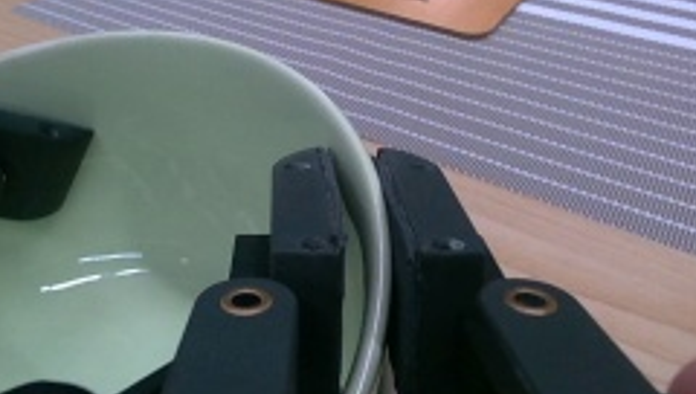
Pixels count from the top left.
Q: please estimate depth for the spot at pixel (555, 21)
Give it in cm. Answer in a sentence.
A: It's about 36.0 cm away.
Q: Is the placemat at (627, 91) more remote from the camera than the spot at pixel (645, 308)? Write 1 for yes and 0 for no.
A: 1
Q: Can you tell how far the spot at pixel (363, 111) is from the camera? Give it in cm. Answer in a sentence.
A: That's 30.0 cm.
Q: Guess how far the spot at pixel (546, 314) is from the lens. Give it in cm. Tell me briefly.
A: Somewhere near 7.1 cm.
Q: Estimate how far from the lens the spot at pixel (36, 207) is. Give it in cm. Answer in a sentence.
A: It's roughly 14.4 cm from the lens.
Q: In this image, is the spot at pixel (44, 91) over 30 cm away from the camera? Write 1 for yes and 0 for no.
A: 0
